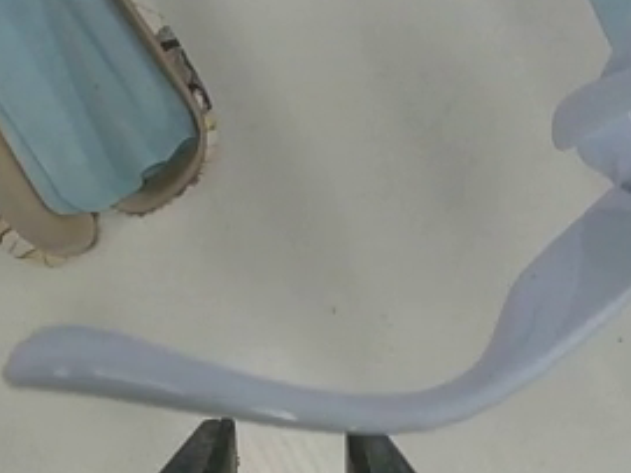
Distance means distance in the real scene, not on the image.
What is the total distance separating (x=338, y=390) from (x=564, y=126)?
0.179 metres

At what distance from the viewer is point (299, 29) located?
370 mm

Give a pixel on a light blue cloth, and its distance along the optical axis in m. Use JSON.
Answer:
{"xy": [19, 22], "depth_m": 0.321}

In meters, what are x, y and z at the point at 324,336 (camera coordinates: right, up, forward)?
(0.004, -0.038, 0.345)

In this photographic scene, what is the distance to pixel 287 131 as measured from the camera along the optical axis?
359 mm

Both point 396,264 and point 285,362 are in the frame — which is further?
point 396,264

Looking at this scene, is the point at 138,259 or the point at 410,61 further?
the point at 410,61

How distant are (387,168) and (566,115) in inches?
7.17

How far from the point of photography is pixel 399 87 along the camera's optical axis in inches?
14.87

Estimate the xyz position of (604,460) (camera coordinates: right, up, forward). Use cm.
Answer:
(12.0, -9.3, 37.0)

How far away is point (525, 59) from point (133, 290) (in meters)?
0.196

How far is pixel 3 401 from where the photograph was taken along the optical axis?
30.5 centimetres

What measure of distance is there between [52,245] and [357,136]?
13.5 centimetres

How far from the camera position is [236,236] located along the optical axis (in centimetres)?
34.3

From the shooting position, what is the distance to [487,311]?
369 millimetres

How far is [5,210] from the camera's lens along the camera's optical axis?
0.274 meters

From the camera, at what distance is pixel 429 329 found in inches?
14.13

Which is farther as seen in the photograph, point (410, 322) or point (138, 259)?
point (410, 322)
